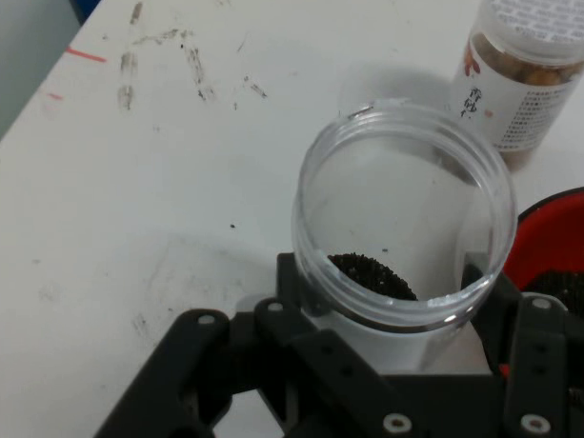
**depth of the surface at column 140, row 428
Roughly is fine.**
10 centimetres

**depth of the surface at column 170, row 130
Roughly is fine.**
39 centimetres

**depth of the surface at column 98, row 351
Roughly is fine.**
32 centimetres

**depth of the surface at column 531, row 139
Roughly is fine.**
33 centimetres

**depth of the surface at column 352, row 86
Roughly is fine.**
41 centimetres

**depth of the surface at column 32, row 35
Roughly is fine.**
59 centimetres

